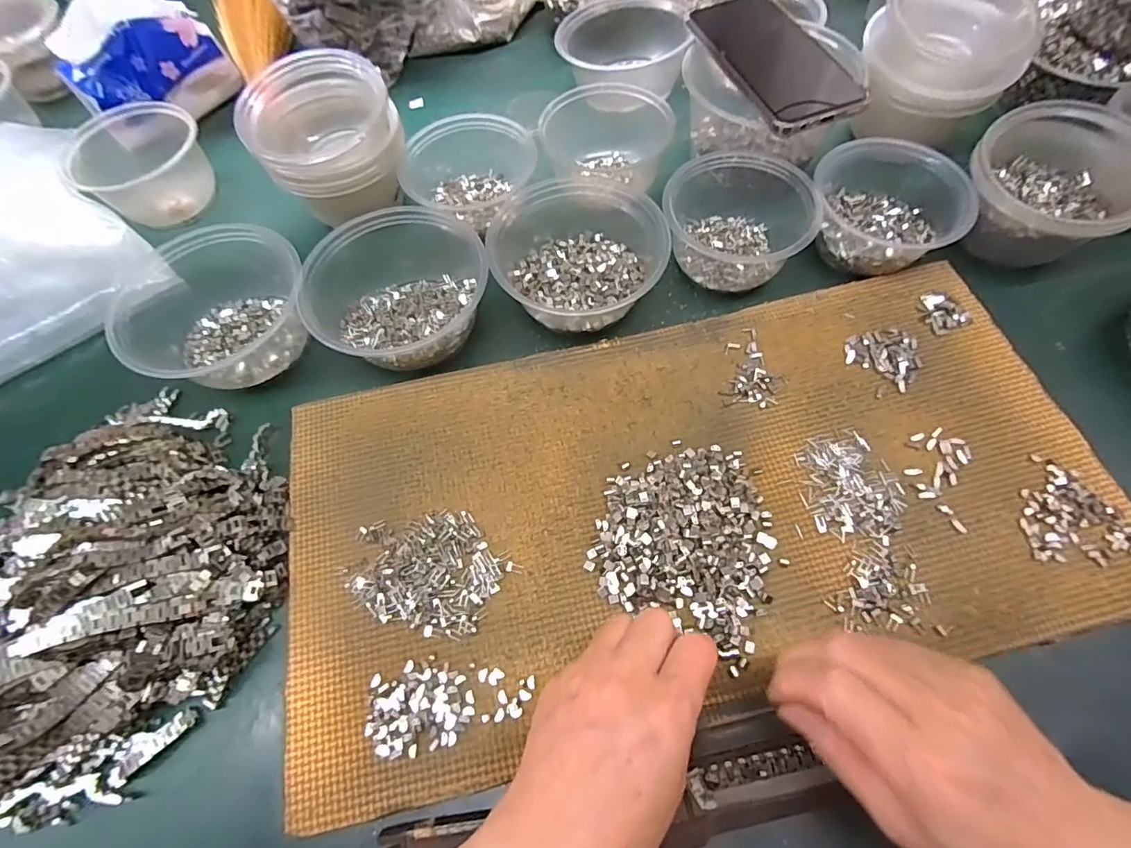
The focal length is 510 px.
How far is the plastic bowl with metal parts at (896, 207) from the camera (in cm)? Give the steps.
Edges: (821, 207), (978, 207)
True size ≈ 12.6 cm
Size in the image = 978 − 821 = 157 px
Distance = focal length × true size / size in the image = 510 × 12.6 / 157 = 40.9 cm
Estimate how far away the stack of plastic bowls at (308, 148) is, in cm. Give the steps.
Edges: (332, 48), (333, 228)
True size ≈ 15.1 cm
Size in the image = √((333 − 332)² + (228 − 48)²) = 180 px
Distance = focal length × true size / size in the image = 510 × 15.1 / 180 = 42.8 cm
